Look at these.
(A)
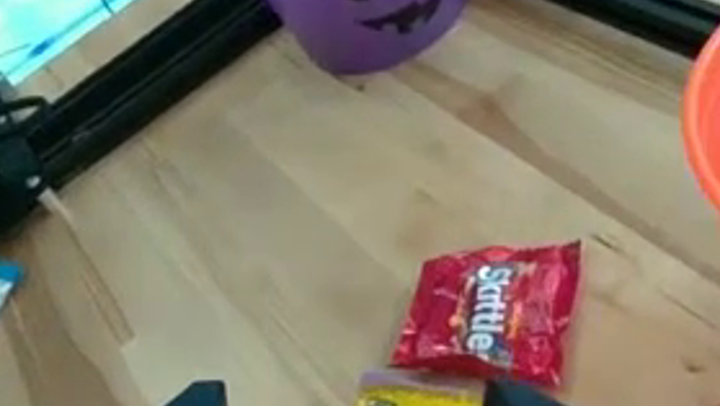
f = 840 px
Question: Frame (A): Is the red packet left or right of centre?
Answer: Right.

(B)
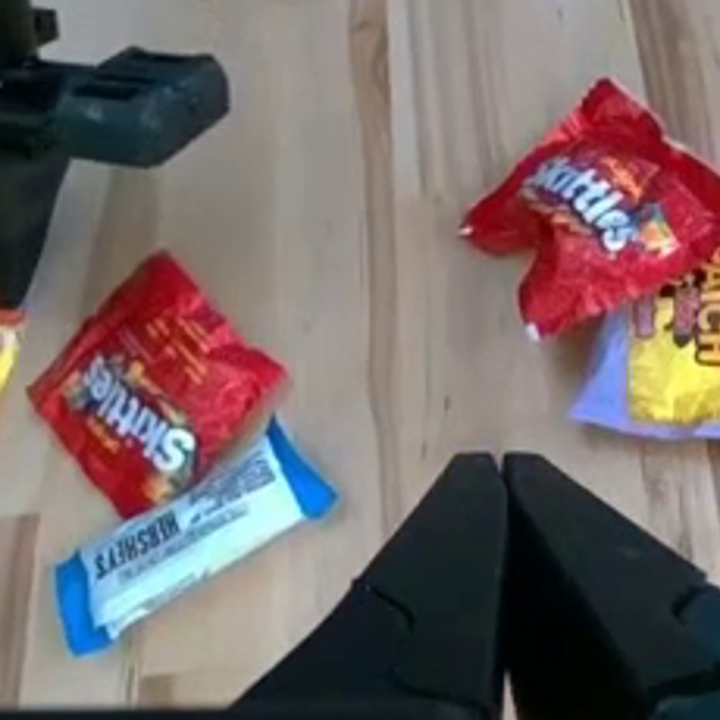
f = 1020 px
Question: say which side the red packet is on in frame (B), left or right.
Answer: Left.

